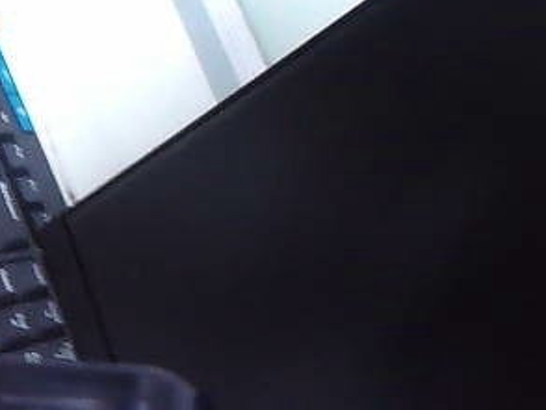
How far from the camera would you say point column 12, row 340 is? Use a full sentence. -> The distance between the camera and point column 12, row 340 comes out to 0.365 m.
From this vantage point, how far off is point column 54, row 327? Use a full sentence. -> The distance between the lens and point column 54, row 327 is 0.386 m.
Which object has the greater depth, point column 290, row 190 or point column 28, row 312? Use a full sentence. -> Between point column 290, row 190 and point column 28, row 312, the one lying at greater depth is point column 28, row 312.
Which has the lower depth value, point column 262, row 260 or point column 487, row 60? Use a full sentence. -> Out of point column 262, row 260 and point column 487, row 60, closest to the camera is point column 487, row 60.
